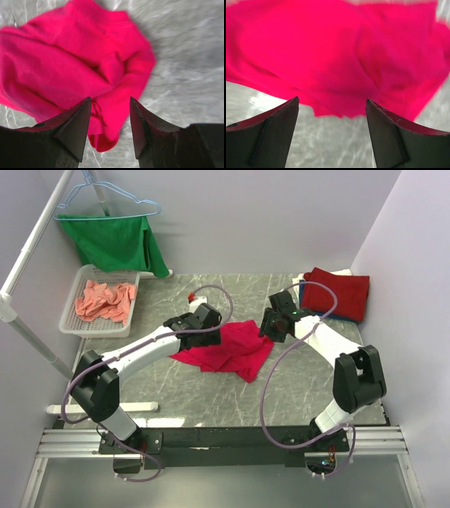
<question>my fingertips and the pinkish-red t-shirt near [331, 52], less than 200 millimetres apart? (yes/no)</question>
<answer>yes</answer>
